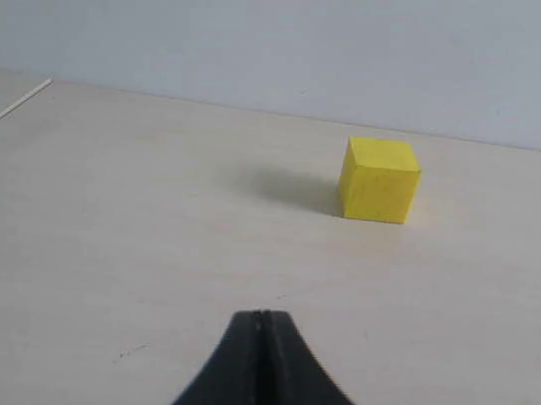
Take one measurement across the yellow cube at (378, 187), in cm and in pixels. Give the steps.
Actual size: about 8.0 cm
Opposite edges: (375, 220), (383, 140)
Apparent size = sqrt((383 - 375)^2 + (220 - 140)^2) = 80 px
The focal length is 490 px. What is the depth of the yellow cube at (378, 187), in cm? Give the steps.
Distance from the camera = focal length * actual size / apparent size = 490 * 8.0 / 80 = 49.0 cm
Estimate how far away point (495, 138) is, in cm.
64.8
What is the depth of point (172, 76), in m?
0.670
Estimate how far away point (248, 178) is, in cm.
52.7
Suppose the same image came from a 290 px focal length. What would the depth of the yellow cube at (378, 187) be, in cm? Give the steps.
Distance from the camera = focal length * actual size / apparent size = 290 * 8.0 / 80 = 29.0 cm
